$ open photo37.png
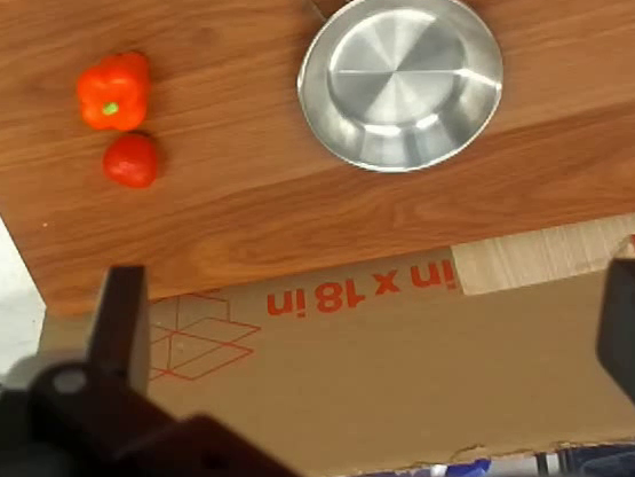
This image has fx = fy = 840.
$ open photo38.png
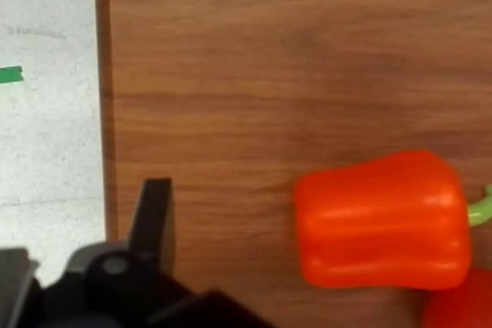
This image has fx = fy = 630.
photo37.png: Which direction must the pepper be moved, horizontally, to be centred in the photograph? right
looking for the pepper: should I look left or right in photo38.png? right
